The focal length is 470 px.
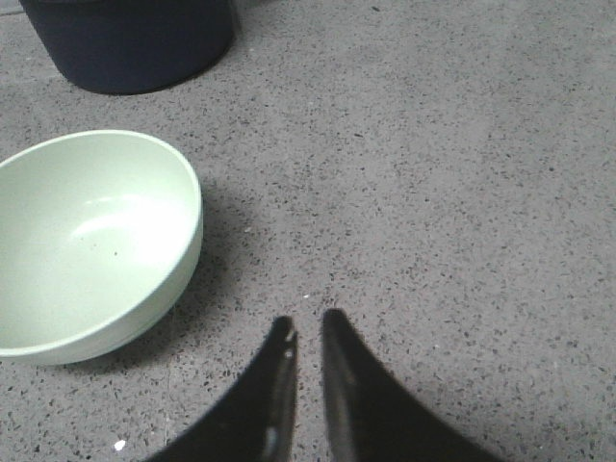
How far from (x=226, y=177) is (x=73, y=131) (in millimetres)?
136

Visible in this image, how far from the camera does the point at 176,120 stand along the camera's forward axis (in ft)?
1.188

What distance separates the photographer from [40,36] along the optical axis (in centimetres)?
37.0

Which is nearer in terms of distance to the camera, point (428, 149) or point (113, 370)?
point (113, 370)

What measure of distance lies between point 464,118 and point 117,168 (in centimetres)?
23.5

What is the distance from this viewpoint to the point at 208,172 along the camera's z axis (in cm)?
32.5

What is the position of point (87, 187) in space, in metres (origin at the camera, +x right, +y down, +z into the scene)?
(-0.132, -0.020, 0.289)

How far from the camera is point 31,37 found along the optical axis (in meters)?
0.458

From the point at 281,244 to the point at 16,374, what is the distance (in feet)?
0.502

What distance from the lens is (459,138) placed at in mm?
327

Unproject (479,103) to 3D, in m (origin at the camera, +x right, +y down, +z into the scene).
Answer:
(0.127, -0.085, 0.347)

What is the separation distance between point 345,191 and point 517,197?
4.11 inches

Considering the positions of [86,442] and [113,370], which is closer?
[86,442]

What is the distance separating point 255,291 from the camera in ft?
0.865

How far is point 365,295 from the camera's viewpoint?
256 millimetres

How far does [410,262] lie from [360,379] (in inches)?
7.38

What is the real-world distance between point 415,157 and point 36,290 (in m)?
0.246

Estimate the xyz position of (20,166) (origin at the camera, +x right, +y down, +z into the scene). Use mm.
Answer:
(-160, -30, 268)

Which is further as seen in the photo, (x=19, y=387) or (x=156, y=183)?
(x=156, y=183)

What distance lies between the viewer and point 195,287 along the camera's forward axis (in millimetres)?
269

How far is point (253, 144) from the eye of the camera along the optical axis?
0.339m

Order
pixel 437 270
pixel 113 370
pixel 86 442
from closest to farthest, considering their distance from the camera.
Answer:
pixel 86 442
pixel 113 370
pixel 437 270

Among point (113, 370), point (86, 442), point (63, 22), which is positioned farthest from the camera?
point (63, 22)
